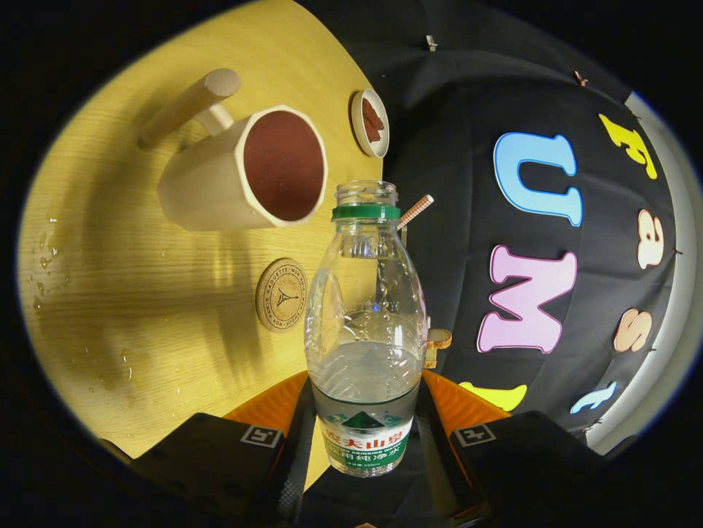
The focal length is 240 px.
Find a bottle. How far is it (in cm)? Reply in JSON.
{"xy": [365, 323], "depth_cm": 9.6}
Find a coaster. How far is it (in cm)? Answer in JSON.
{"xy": [281, 295], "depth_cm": 25.6}
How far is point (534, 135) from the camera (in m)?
0.500
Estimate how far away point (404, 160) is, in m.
0.653
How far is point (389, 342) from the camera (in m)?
0.097
